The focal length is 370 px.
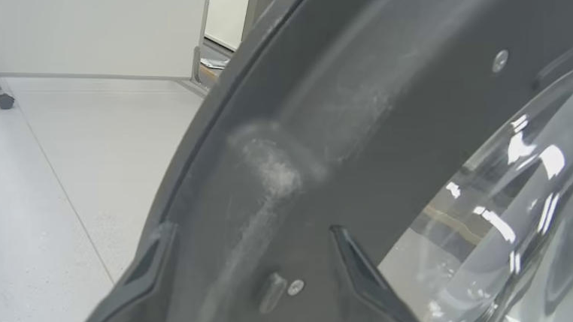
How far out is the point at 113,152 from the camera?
3.634 feet

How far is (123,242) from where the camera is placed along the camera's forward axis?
0.790 meters

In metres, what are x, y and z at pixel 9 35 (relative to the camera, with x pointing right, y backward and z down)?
(-0.932, -1.196, -0.426)

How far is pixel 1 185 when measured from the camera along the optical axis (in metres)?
0.839

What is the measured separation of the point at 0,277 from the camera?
623 mm

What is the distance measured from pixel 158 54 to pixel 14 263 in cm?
109.4

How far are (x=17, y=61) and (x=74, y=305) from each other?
3.401 ft

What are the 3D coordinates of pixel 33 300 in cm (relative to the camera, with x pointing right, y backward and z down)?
(-45.4, -60.3, 25.0)

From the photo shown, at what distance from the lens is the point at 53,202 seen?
0.839 m

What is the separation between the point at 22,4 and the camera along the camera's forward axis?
3.865 feet

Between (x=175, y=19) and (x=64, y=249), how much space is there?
1.098 meters

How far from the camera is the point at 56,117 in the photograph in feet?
3.967

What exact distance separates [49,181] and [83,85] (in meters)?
0.742

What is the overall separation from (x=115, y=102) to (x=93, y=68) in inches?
5.87

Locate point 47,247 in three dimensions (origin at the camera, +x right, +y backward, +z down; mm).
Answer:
(-499, -718, 180)

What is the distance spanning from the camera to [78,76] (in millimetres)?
1394

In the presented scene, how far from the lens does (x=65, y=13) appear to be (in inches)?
49.81
